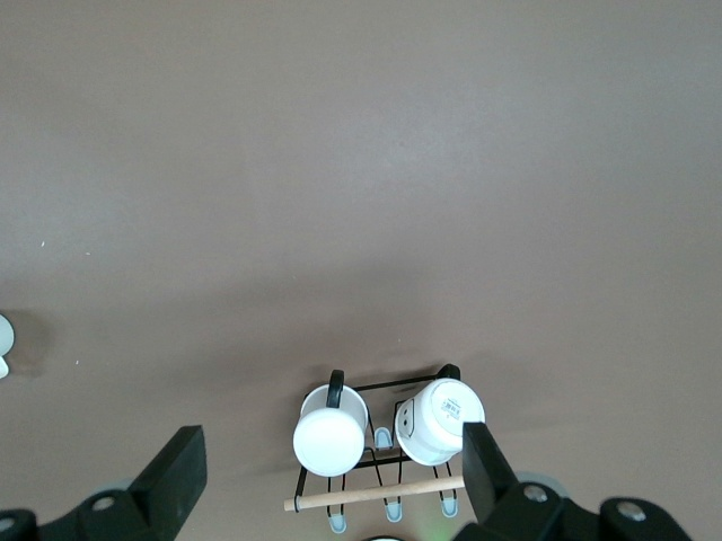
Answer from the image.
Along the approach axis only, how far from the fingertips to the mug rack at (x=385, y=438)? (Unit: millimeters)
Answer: 361
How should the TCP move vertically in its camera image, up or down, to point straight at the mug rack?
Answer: down
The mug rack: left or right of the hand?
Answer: right
